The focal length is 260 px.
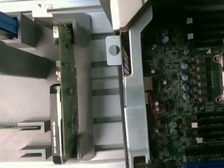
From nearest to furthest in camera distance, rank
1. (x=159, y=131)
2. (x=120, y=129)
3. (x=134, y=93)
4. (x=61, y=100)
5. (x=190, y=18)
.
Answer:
(x=134, y=93) < (x=61, y=100) < (x=190, y=18) < (x=159, y=131) < (x=120, y=129)

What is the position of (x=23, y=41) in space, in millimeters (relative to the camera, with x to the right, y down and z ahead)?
(-111, -54, 347)

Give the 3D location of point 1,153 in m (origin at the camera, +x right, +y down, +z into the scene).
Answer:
(-0.155, 0.099, 0.386)

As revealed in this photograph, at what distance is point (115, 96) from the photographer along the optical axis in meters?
0.372

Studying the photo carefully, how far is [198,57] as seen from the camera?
0.339 metres

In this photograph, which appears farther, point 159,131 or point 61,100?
point 159,131

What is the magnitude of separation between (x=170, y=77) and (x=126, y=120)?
16.2cm

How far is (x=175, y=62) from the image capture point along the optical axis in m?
0.342

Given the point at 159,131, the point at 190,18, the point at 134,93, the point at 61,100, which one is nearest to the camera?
the point at 134,93

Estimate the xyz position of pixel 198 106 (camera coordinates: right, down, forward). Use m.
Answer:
(0.117, 0.031, 0.339)

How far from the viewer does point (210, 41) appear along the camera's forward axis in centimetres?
33.5

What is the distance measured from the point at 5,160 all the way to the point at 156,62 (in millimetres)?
253

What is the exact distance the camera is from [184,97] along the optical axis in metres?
0.334

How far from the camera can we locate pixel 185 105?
34.1cm

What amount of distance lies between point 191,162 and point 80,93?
18.1cm

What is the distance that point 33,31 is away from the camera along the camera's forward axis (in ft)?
1.224

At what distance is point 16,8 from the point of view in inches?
15.48

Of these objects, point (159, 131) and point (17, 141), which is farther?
point (17, 141)

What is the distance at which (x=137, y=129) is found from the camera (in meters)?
0.200

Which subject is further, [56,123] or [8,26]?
[8,26]

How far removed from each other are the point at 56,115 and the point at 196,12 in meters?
0.218

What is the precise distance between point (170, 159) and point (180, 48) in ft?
0.499

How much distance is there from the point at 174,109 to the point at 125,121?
160mm
